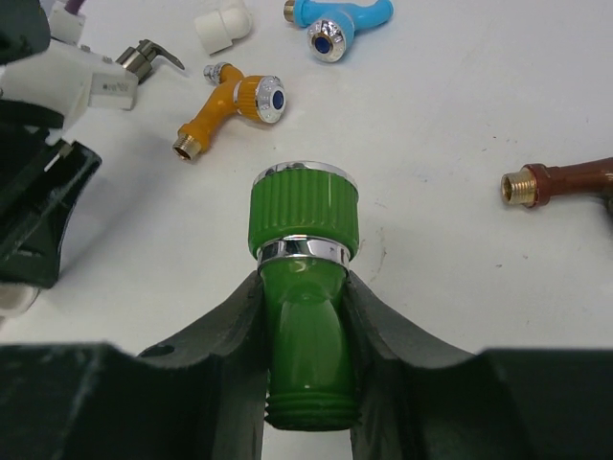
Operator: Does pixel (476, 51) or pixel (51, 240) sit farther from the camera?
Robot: pixel (476, 51)
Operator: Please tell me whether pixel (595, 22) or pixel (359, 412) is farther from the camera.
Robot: pixel (595, 22)
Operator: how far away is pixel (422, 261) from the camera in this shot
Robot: roughly 9.3 inches
